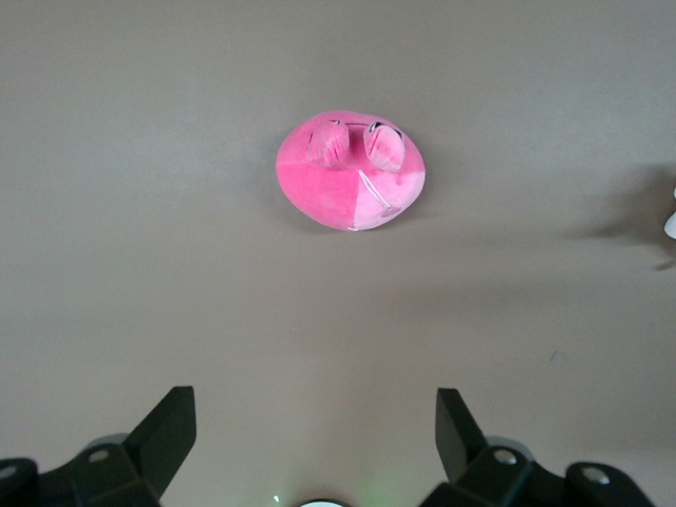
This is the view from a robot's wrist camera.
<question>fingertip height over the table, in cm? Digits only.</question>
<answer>46.1</answer>
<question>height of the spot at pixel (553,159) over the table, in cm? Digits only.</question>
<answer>0.0</answer>
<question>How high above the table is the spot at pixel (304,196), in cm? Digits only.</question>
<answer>10.2</answer>
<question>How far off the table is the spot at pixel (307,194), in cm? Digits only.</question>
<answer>10.9</answer>
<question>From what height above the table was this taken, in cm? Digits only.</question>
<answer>61.3</answer>
